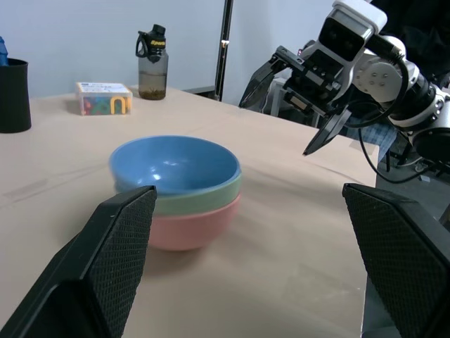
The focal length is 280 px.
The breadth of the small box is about 0.11 m.
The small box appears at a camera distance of 0.64 m.
